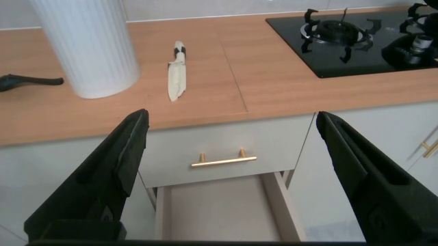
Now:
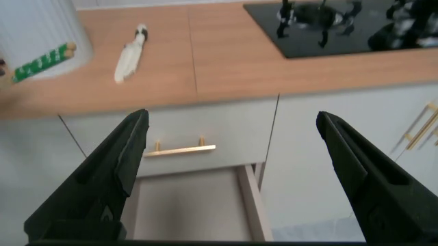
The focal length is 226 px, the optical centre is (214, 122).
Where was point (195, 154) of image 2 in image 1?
[234, 162]
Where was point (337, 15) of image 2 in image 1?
[359, 33]
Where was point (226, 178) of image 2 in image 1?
[253, 183]
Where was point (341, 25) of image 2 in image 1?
[362, 42]
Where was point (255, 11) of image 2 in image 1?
[278, 26]
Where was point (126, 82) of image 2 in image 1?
[180, 101]
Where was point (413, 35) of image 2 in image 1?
[429, 52]
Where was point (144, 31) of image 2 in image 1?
[182, 49]
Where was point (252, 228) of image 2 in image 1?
[280, 229]
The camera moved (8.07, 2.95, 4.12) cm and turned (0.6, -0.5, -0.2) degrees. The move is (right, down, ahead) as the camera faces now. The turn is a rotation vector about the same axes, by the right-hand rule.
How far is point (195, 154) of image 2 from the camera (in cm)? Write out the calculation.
In image 1: (234, 162)
Lens distortion: small
With the camera's turn undone = (234, 162) rotated by (-0.6, 0.5, 0.2) degrees = (236, 165)
Disparity in x = 236 - 195 = 41 px
Pixels from centre = 236 - 214 = 22 px
Depth = (focal length × move right - pixels from centre × move ahead) / disparity = (226 × 8.07 - 22 × 4.12) / 41 = (1823.82 - 90.64) / 41 = 1733.18 / 41 = 42.3 cm
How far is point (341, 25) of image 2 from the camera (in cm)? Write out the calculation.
In image 1: (362, 42)
Lens distortion: small
With the camera's turn undone = (362, 42) rotated by (-0.6, 0.5, 0.2) degrees = (365, 45)
Disparity in x = 365 - 341 = 24 px
Pixels from centre = 365 - 214 = 151 px
Depth = (focal length × move right - pixels from centre × move ahead) / disparity = (226 × 8.07 - 151 × 4.12) / 24 = (1823.82 - 622.12) / 24 = 1201.7 / 24 = 50.1 cm
